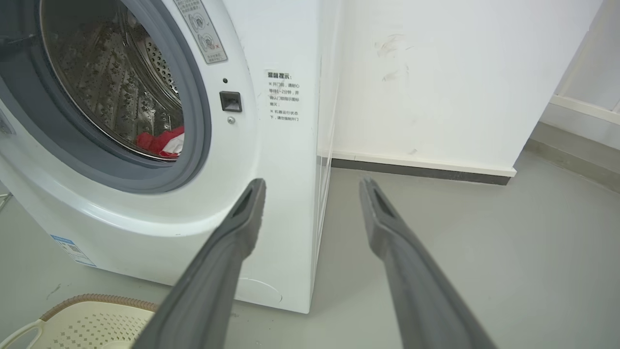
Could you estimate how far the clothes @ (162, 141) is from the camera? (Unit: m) 0.521 m
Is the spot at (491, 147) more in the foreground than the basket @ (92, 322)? no
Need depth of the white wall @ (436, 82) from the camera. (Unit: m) 0.734 m
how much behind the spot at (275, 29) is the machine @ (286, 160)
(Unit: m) 0.075 m
